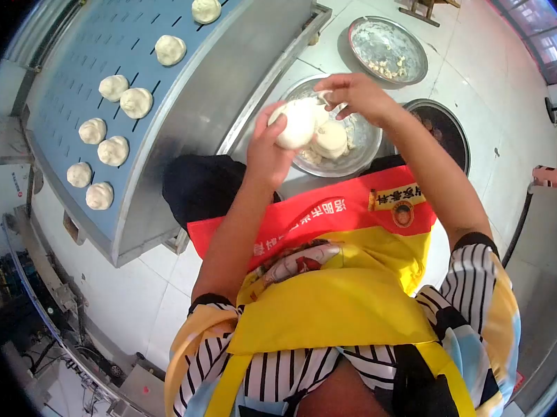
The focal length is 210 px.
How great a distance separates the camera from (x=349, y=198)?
482mm

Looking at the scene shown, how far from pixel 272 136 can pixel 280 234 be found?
25.3cm

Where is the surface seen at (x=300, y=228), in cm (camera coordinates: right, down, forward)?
(4.7, 4.4, 45.9)

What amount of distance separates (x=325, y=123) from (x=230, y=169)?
1.504 feet

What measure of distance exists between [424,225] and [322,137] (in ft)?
1.603

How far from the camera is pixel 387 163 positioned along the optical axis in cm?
56.7

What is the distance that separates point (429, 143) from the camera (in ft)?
0.771

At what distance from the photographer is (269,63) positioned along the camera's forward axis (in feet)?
2.037

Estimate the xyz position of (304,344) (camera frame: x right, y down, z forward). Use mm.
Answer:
(23, 130, 172)

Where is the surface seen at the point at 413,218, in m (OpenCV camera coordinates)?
(0.292, 0.023, 0.397)

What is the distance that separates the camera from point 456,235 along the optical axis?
230 mm

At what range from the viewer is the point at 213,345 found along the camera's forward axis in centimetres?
19.7

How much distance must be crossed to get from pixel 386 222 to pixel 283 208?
247mm

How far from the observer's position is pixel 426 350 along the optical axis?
0.137 m

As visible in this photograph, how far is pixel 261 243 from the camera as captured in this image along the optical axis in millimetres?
460

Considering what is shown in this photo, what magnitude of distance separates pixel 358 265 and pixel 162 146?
1.489 feet

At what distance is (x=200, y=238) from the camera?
41.7 centimetres
